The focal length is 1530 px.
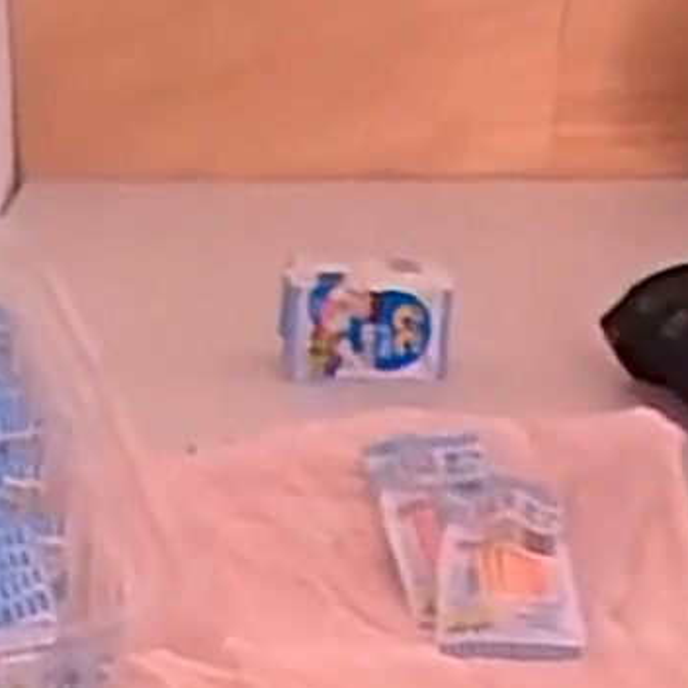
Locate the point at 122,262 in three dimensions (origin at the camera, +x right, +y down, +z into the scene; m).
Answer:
(-0.215, -0.079, 1.478)

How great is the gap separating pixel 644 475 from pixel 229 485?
0.215 metres

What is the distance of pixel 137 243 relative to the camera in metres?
1.479

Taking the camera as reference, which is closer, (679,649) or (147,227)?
(679,649)

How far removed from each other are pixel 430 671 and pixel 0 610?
0.239m

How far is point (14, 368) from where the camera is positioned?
762 mm

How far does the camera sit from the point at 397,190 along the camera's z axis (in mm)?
1688

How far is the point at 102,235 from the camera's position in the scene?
4.874ft

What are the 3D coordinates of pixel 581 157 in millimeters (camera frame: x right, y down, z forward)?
(251, -198, 1680)

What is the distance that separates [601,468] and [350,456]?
0.440 ft

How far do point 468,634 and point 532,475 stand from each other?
123mm

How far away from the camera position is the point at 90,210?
4.875 feet

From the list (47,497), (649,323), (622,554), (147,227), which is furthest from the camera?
(147,227)

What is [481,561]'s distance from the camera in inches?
28.93

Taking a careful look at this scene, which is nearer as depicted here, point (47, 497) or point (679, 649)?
point (47, 497)

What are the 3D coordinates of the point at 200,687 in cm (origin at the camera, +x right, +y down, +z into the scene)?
(-6.3, 15.0, 66.2)

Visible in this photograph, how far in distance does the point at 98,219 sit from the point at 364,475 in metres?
0.791

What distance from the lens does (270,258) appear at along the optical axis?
1.432m

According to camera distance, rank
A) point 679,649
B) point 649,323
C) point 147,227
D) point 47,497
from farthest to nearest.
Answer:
1. point 147,227
2. point 649,323
3. point 679,649
4. point 47,497

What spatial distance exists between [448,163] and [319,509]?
110.9 cm

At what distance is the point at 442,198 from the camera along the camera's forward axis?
5.305 ft

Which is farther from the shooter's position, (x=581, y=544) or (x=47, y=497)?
(x=581, y=544)

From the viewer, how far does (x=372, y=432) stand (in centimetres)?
78.3
